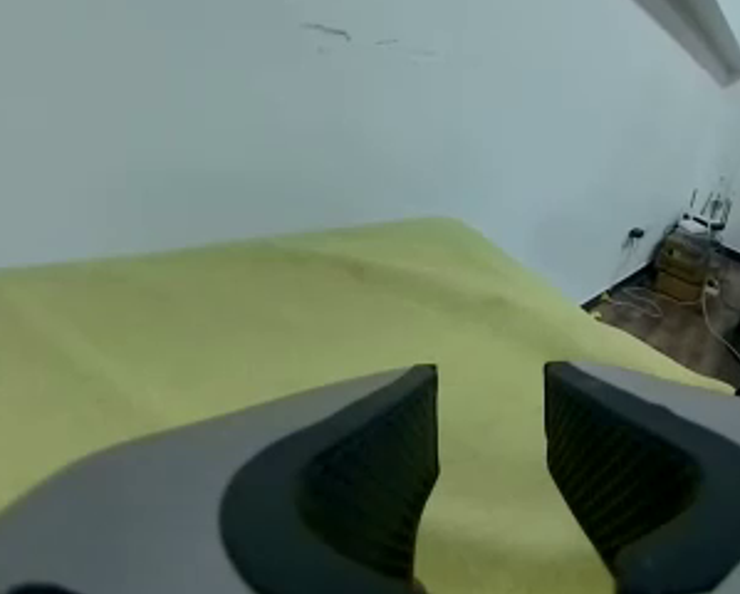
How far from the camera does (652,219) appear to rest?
1.558 metres

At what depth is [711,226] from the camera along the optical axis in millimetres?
1651

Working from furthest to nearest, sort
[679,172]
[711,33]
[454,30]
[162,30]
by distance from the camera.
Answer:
[679,172], [711,33], [454,30], [162,30]

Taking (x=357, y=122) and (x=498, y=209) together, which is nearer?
(x=357, y=122)

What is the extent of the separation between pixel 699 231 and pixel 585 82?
166.5 centimetres

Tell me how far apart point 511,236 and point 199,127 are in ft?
2.572

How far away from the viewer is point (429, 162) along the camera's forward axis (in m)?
0.683

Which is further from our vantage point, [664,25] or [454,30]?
[664,25]

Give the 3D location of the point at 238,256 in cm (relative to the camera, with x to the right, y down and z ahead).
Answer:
(-14.0, -3.9, 41.0)

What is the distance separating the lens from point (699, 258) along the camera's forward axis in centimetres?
155.1

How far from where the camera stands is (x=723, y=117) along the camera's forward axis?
160.3 centimetres

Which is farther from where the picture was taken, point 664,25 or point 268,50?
point 664,25

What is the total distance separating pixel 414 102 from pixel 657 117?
4.022ft

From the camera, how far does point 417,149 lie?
25.74 inches

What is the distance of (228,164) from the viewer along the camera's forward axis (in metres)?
0.524

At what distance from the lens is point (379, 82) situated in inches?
21.41

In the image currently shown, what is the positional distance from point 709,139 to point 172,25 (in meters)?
2.786

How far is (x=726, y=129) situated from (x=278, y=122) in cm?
311.7

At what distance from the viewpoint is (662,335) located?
141.6 cm

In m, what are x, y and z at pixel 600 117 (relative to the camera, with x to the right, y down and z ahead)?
(0.678, -0.520, 0.878)

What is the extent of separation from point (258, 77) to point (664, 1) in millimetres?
1345

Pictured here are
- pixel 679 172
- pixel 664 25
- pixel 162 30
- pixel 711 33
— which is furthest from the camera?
pixel 679 172

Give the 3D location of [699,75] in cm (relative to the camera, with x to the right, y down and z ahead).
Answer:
(156.6, -100.9, 111.3)
